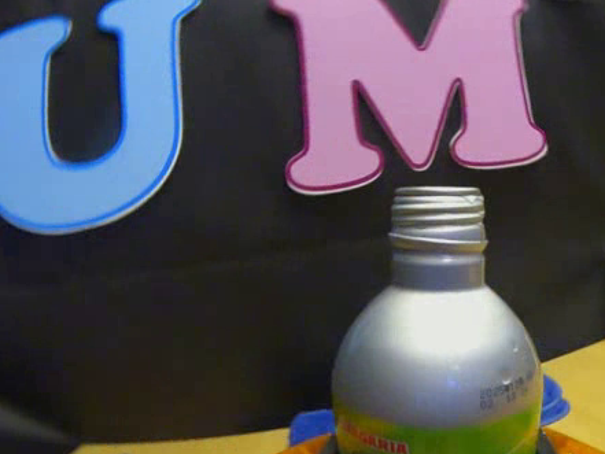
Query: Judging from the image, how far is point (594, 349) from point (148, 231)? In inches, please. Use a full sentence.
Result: From point (594, 349) to point (148, 231) it is 25.9 inches.
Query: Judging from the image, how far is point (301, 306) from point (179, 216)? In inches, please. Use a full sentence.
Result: From point (301, 306) to point (179, 216) it is 7.1 inches.
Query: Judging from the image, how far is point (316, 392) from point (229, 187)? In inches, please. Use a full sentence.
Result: From point (316, 392) to point (229, 187) it is 11.5 inches.
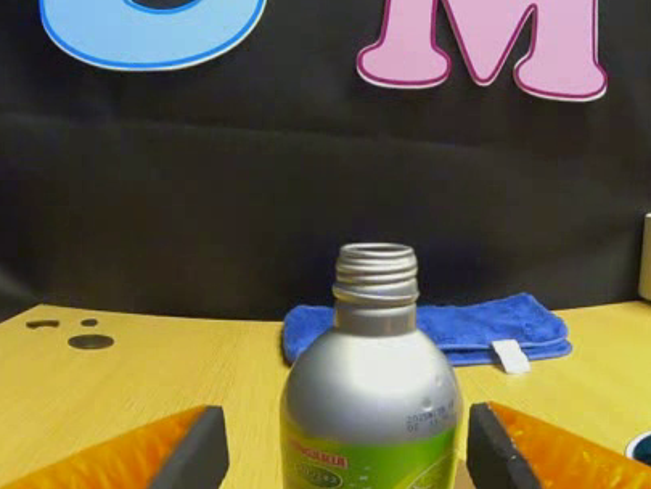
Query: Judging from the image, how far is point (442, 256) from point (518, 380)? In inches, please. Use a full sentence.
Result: From point (442, 256) to point (518, 380) it is 9.1 inches.
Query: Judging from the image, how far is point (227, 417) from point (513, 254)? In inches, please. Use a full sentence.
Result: From point (227, 417) to point (513, 254) it is 17.7 inches.
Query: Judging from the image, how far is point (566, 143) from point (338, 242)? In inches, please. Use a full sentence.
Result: From point (566, 143) to point (338, 242) it is 13.1 inches.
